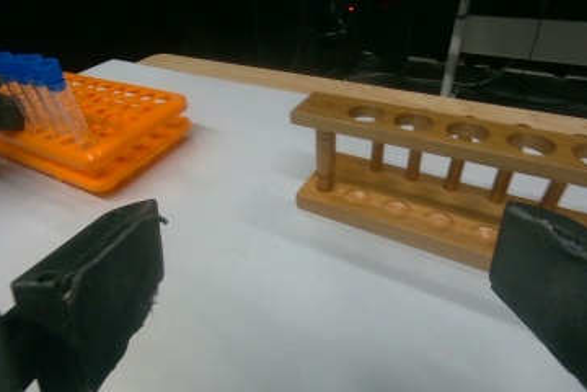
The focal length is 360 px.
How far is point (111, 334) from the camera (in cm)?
6.7
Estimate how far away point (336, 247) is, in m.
0.25
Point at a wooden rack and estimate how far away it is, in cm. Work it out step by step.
Pixel: (431, 211)
Edge pixels: (450, 258), (473, 117)
Size in the image = √((473 − 450)² + (258 − 117)²) = 143 px
Actual size ≈ 9.0 cm
Depth = focal length × actual size / size in the image = 360 × 9.0 / 143 = 22.7 cm
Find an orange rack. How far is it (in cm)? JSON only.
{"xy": [137, 123], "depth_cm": 31.7}
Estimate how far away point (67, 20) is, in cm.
114.1
